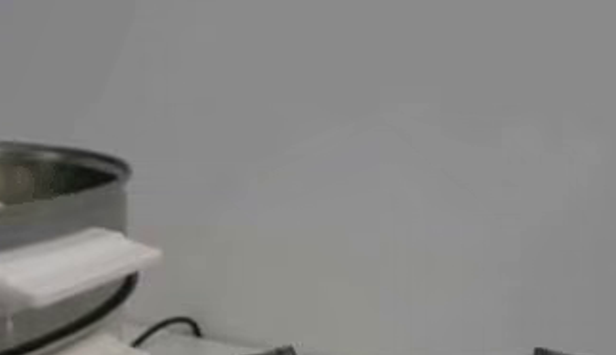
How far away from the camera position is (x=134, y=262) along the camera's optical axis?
0.329 metres

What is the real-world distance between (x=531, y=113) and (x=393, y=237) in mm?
170

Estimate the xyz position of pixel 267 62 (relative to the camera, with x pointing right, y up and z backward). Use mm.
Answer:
(-36, 110, -618)

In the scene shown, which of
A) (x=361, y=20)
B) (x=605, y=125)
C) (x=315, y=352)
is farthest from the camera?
(x=315, y=352)

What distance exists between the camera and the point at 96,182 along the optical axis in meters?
0.456

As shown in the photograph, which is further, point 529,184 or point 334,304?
point 334,304

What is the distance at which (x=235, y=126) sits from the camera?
0.643 meters

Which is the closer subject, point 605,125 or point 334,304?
point 605,125

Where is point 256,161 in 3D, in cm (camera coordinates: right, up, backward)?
(-4.9, 1.5, -63.7)

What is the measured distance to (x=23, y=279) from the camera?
285 millimetres

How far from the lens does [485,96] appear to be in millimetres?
531

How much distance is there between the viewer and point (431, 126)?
0.556m

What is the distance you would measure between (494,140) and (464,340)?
191mm

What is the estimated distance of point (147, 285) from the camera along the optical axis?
718 mm

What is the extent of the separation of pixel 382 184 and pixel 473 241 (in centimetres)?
10.0

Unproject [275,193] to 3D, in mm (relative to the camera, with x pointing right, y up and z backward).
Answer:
(-30, -17, -633)

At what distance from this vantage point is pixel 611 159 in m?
0.493

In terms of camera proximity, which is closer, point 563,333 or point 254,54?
point 563,333

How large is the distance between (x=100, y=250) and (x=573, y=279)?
389 millimetres

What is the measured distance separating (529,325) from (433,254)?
108 millimetres

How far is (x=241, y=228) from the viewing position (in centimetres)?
65.5

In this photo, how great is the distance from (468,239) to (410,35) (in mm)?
190

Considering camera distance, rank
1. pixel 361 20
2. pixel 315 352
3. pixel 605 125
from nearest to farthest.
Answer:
1. pixel 605 125
2. pixel 361 20
3. pixel 315 352
